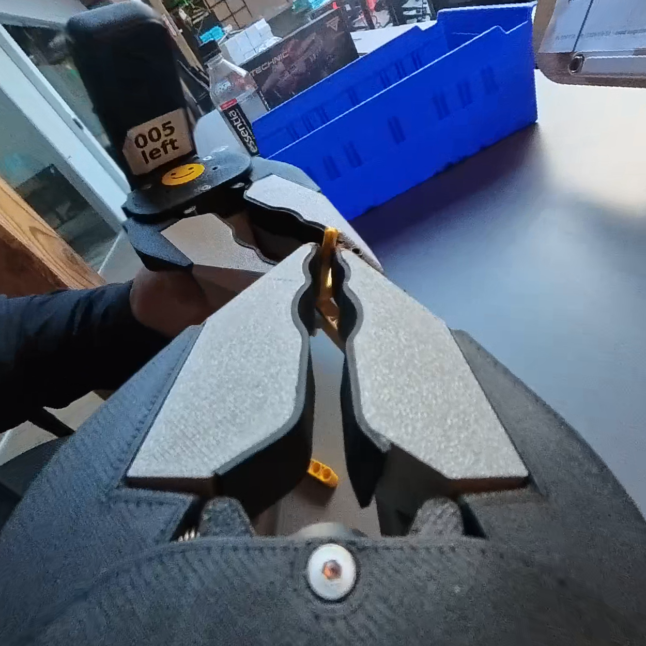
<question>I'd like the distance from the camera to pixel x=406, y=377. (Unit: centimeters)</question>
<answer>Depth: 8.3 centimeters.</answer>
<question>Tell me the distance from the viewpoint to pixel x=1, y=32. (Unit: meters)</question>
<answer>Approximately 3.798 meters.</answer>
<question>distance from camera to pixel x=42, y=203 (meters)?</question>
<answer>It's roughly 4.084 meters from the lens.</answer>
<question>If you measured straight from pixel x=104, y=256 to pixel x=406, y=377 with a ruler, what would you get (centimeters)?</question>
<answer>Just about 459.9 centimeters.</answer>
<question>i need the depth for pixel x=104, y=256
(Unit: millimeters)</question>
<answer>Depth: 4082 millimeters.</answer>
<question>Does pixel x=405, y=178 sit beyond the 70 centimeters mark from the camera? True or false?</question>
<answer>false</answer>
